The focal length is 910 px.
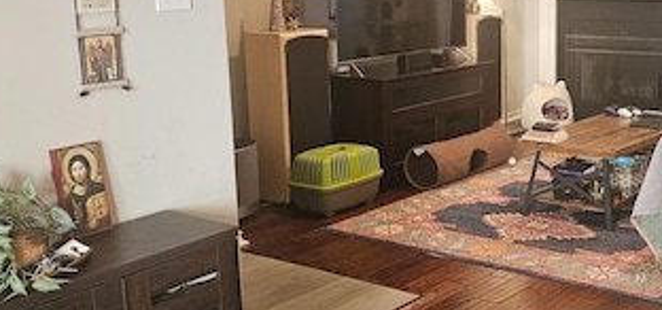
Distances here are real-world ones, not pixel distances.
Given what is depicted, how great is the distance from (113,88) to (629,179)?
10.4 feet

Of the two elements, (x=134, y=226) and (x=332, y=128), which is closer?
(x=134, y=226)

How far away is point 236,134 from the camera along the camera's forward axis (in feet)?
18.3

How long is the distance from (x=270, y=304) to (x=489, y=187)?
2.10 metres

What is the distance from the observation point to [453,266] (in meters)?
4.24

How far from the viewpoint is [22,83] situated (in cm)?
244

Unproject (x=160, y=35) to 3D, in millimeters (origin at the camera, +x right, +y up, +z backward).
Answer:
(-487, 349, -2710)

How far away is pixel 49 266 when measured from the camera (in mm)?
2248

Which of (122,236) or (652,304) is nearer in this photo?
(122,236)

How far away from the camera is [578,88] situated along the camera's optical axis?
7.57m

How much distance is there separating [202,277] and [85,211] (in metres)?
0.37

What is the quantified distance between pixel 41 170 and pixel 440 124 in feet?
12.9

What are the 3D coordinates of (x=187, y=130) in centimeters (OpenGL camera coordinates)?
(-42, 8, -282)

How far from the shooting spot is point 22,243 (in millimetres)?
2233

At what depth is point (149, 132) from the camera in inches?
108

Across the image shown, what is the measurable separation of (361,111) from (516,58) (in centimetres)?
256

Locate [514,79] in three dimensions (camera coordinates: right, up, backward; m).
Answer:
(1.60, 0.66, -7.79)

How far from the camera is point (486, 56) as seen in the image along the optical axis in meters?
7.09

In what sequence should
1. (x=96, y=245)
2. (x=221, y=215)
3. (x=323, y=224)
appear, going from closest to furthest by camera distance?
(x=96, y=245) < (x=221, y=215) < (x=323, y=224)

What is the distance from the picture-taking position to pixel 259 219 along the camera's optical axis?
17.3ft

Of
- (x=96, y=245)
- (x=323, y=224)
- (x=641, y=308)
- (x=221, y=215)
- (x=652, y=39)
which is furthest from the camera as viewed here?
(x=652, y=39)

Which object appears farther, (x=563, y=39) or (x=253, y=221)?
(x=563, y=39)

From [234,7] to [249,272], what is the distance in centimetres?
177
